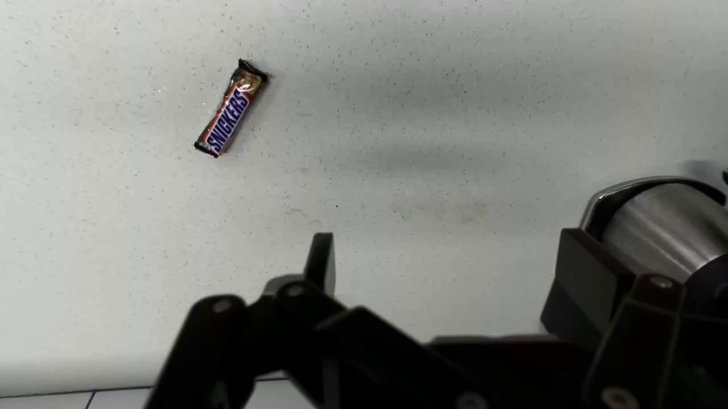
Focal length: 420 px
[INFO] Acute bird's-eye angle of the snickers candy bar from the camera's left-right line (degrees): 55
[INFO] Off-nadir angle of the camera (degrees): 32
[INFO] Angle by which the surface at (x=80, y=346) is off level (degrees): 0
